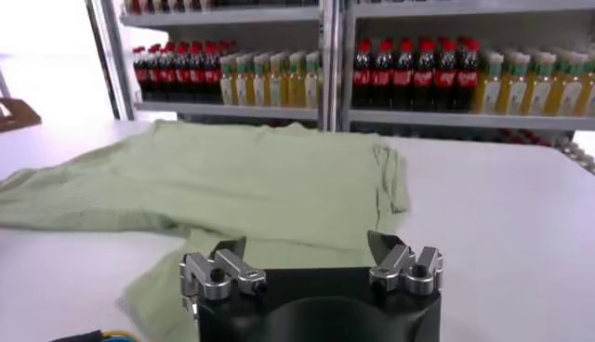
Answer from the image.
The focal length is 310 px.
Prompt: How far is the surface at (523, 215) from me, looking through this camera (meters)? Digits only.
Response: 0.331

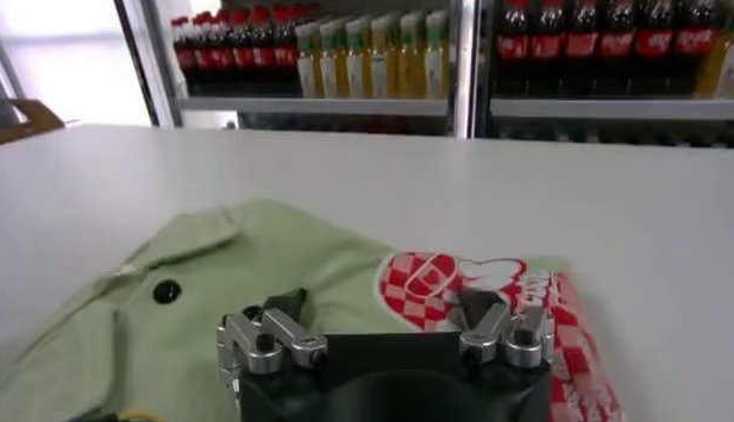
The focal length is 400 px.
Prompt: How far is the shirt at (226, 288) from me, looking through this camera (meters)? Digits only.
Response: 0.270

